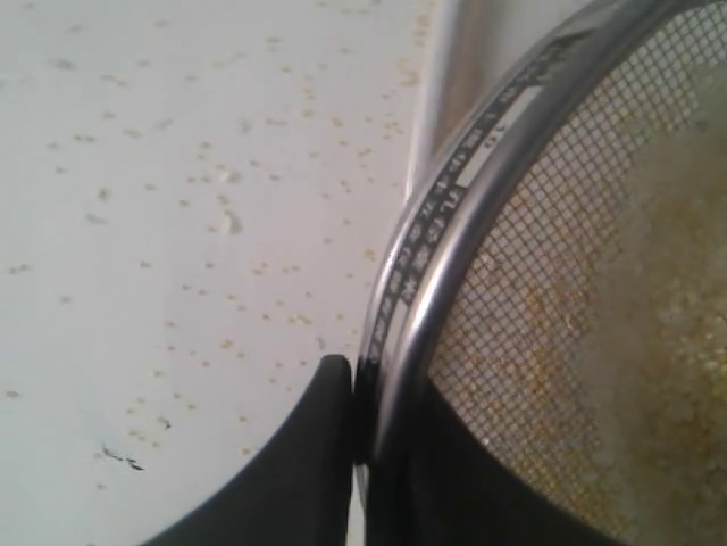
What is the depth value of pixel [635, 362]? In mm, please. Just the number.
140
Given 260 mm, is pixel [91, 278] nearer the camera than that?
Yes.
What's the distance from my viewpoint to pixel [160, 176]? In mm, please. Just the number.
168
So how far away from us is pixel [420, 524] in this picture? In mm, please. Just the number.
64
At what distance from the camera does pixel [52, 461] appear? In mm, please. Just the number.
173
How far away does pixel [385, 146] sit from the point where this was shot? In mm, please. Just the number.
179
I want to know how far pixel [222, 238] is from the camera. In mm, please. Just the number.
174
I need the actual distance from pixel [420, 524] to pixel [52, 461], not the on-screen one. In mm, please. Just the number.
153
